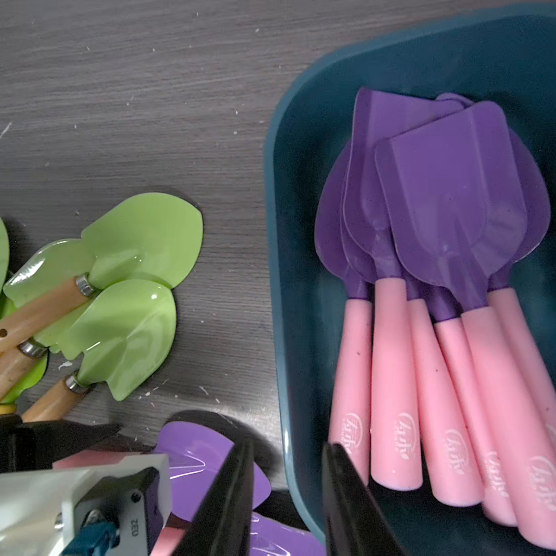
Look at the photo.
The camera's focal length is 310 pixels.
To place a caption next to the purple shovel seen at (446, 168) inside the gap between the purple shovel and the gripper, should it sit to the left or right of the purple shovel?
=> left
After a left-right mirror of this image, would the purple shovel sit in the left or right half?
=> left
Is the part of the dark teal storage box seen at (539, 59) lost if only the left half of the frame is kept?
=> yes
